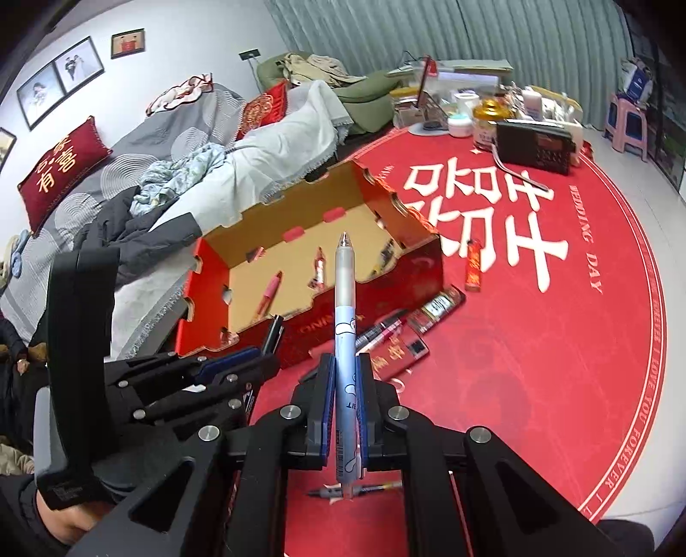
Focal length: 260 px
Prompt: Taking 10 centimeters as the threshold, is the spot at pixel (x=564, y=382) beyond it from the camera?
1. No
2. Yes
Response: 2. Yes

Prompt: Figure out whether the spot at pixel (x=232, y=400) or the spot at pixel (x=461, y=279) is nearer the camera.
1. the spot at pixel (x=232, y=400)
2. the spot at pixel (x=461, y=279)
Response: 1. the spot at pixel (x=232, y=400)

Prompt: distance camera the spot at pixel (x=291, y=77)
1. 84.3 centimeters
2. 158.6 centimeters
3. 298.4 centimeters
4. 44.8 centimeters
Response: 2. 158.6 centimeters

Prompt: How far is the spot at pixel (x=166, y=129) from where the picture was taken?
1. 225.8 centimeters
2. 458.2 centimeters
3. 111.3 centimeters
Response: 3. 111.3 centimeters

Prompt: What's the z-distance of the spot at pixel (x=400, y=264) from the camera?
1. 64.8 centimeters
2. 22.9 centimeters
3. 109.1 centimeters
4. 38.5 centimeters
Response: 2. 22.9 centimeters

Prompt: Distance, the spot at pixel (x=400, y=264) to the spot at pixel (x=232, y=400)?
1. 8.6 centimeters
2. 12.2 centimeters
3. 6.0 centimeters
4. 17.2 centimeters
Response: 4. 17.2 centimeters

